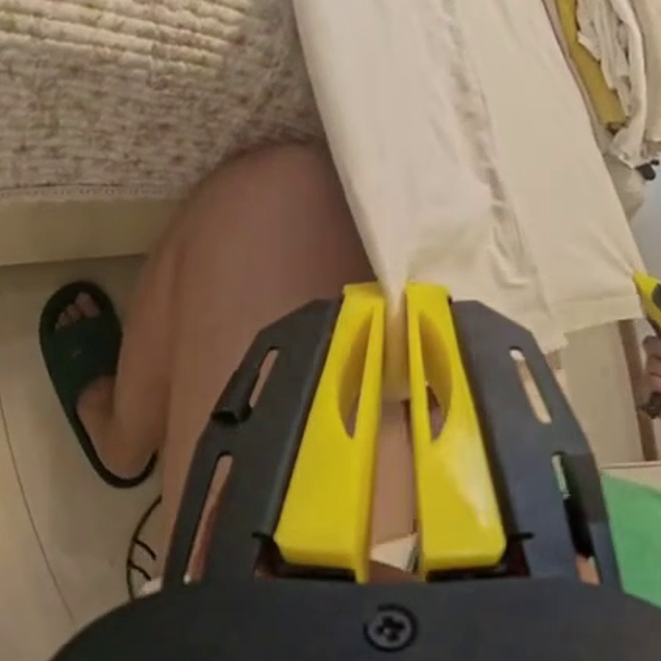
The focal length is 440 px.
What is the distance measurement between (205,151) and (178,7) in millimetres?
121

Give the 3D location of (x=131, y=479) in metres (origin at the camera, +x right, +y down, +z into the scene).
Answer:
(-0.292, 0.216, 0.599)

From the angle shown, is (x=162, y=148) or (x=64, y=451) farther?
(x=64, y=451)

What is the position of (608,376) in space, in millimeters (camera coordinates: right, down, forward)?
(1439, 270, 2002)

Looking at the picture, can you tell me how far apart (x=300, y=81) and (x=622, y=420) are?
2466 mm

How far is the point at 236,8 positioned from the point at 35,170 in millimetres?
170

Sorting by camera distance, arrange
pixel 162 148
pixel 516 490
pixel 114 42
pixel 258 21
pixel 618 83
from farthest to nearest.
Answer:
pixel 618 83 → pixel 162 148 → pixel 258 21 → pixel 114 42 → pixel 516 490

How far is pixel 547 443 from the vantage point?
0.240ft

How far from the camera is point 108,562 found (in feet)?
1.942

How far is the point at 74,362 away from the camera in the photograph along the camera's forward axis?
1.836 ft

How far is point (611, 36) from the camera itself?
1.628ft

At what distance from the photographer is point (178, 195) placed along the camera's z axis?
1.159 feet

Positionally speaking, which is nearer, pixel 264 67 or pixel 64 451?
pixel 264 67

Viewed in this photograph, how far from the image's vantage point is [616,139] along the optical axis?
21.55 inches

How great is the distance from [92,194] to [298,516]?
0.317 m

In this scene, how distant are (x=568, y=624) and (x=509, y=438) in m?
0.036

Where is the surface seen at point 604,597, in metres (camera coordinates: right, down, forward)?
(0.035, 0.038, 0.047)

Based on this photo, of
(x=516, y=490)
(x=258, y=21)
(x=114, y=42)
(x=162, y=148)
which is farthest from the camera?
(x=162, y=148)

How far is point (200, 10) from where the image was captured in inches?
7.83

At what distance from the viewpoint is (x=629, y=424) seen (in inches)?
81.06

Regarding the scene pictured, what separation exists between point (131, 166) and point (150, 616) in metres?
0.303

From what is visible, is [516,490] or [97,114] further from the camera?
[97,114]

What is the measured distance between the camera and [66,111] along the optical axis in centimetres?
21.7
